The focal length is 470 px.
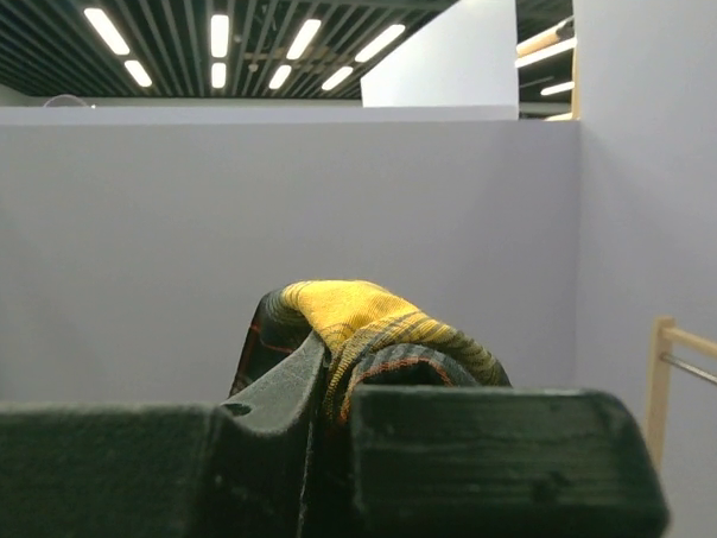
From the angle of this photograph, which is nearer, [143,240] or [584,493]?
[584,493]

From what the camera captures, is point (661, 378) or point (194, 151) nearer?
point (661, 378)

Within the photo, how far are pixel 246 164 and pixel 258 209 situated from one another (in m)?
0.073

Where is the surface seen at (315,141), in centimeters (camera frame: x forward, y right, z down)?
(75.3, -7.0, -20.5)

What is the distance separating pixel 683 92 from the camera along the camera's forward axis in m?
0.624

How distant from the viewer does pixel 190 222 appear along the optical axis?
0.748 m

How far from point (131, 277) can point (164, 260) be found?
0.191 feet

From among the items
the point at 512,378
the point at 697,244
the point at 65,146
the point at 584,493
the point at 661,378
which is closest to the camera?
the point at 584,493

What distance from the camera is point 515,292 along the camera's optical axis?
863mm

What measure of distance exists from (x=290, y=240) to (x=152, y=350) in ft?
0.956

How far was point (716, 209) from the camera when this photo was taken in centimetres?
59.5

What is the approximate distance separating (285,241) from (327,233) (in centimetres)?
7.0

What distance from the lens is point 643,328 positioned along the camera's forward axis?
73.3 cm

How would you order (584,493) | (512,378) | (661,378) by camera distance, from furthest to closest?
(512,378), (661,378), (584,493)

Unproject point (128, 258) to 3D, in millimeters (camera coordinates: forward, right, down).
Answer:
(744, -364, -17)

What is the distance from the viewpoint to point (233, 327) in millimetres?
791

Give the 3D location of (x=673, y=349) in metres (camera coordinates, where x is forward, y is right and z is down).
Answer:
(0.563, 0.390, 0.100)

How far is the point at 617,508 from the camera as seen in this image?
0.029 meters

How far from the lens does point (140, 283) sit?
75.4cm

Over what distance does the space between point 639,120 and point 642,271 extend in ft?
0.772

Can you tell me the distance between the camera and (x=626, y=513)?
0.094 feet

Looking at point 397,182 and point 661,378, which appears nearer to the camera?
point 661,378

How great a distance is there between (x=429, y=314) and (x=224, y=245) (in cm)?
37.3
